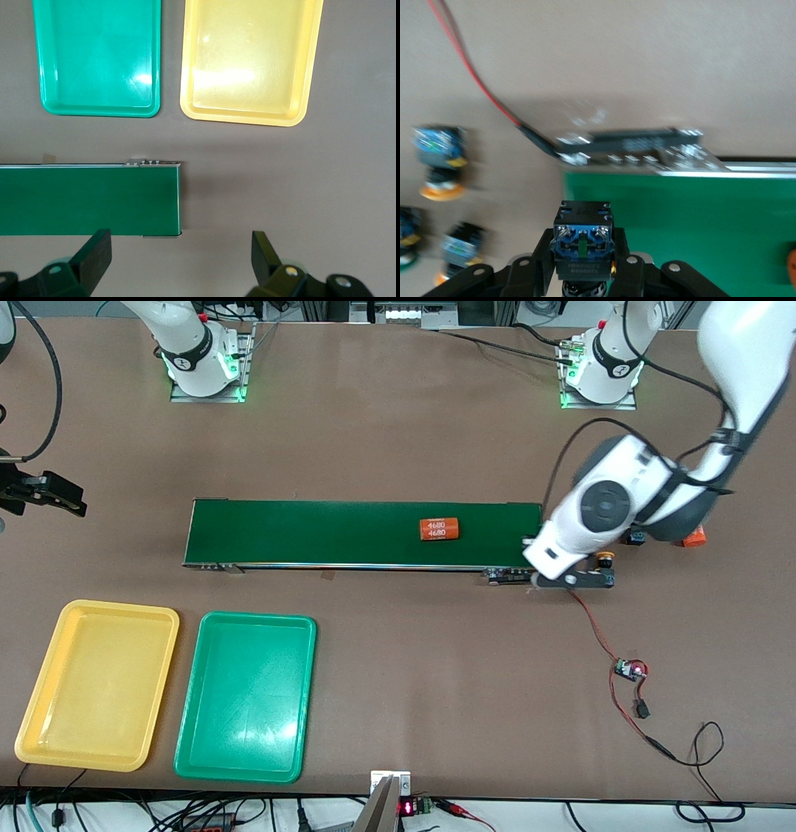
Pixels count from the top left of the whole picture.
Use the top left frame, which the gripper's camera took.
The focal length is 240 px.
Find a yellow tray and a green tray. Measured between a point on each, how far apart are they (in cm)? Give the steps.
Yellow tray: at (251, 58), depth: about 50.7 cm
Green tray: at (95, 55), depth: about 50.9 cm
Offset across the image: about 33.0 cm
Depth offset = 50.9 - 50.7 = 0.2 cm
Straight-line distance = sqrt(offset across the image^2 + depth offset^2) = sqrt(33.0^2 + 0.2^2) = 33.0 cm
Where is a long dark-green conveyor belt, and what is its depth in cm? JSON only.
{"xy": [87, 198], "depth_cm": 49.0}
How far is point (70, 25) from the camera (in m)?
0.499
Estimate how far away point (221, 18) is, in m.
0.493
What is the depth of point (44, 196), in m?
0.489
